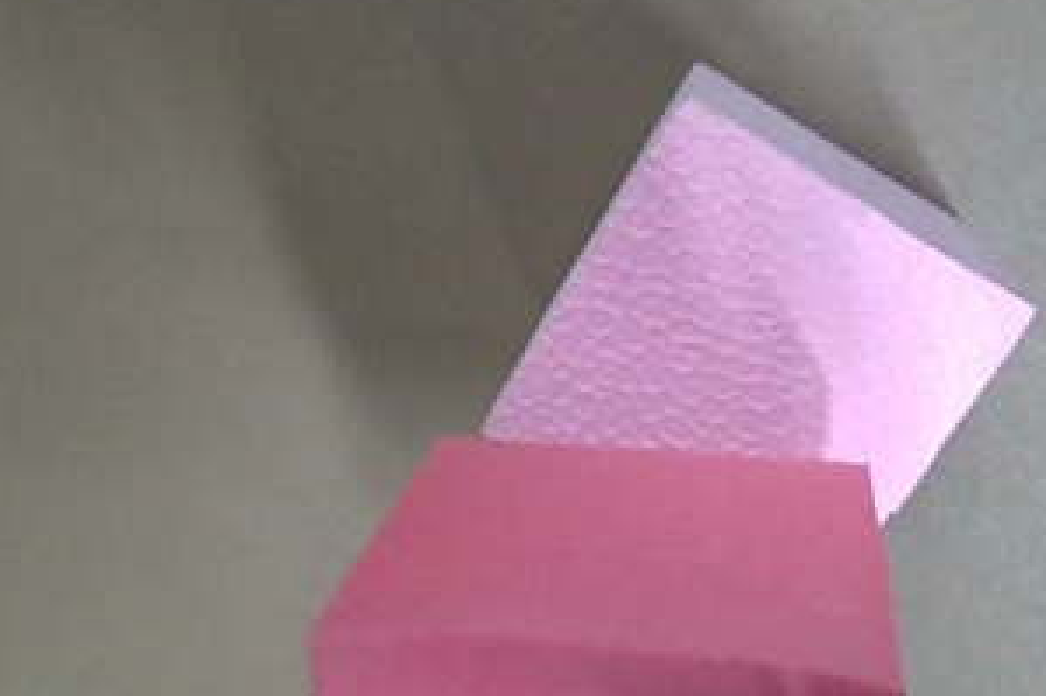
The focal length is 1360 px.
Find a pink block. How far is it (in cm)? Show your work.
Location: (767, 299)
Opposite edges: (589, 246), (935, 452)
Apparent size = √((935 - 589)² + (452 - 246)²) = 403 px
Real size ≈ 5.8 cm
Distance from the camera = focal length × real size / apparent size = 1360 × 5.8 / 403 = 19.6 cm
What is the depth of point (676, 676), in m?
0.13
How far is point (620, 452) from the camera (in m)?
0.18
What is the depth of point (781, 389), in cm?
19.5
